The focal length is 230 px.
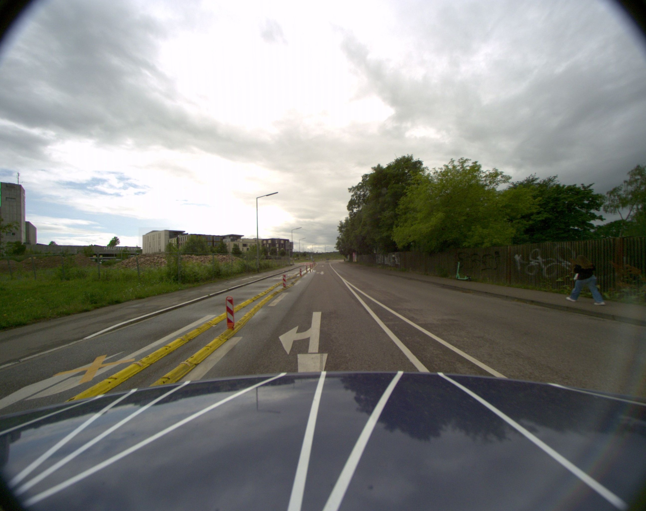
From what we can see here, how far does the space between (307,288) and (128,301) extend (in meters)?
7.63

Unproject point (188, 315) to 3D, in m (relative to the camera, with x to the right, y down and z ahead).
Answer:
(-4.37, 1.82, 7.29)

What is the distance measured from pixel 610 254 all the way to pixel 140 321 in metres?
15.0

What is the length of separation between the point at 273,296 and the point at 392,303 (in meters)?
4.92

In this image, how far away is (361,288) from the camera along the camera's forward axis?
12.3 metres

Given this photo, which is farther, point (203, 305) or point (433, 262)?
point (433, 262)

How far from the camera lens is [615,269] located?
717 centimetres

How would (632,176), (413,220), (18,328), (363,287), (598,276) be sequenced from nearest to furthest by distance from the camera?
(18,328) < (598,276) < (363,287) < (413,220) < (632,176)

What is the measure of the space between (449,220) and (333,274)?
11227 mm

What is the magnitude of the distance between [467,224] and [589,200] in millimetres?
50694

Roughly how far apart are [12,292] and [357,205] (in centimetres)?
3318

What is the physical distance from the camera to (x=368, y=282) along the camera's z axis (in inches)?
624

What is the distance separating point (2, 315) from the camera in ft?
20.3

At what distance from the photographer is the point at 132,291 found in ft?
36.1

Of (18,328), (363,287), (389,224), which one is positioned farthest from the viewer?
(389,224)

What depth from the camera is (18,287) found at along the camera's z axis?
12765mm

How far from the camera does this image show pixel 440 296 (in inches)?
398

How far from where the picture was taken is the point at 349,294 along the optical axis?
10.3 metres

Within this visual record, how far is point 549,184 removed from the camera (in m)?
49.1

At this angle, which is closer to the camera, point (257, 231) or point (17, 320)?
point (17, 320)

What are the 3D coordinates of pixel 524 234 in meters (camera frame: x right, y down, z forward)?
(42.64, -5.10, 48.44)

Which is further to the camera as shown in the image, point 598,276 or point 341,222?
point 341,222

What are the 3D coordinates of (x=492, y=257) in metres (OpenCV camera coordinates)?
(9.30, -0.04, 12.53)
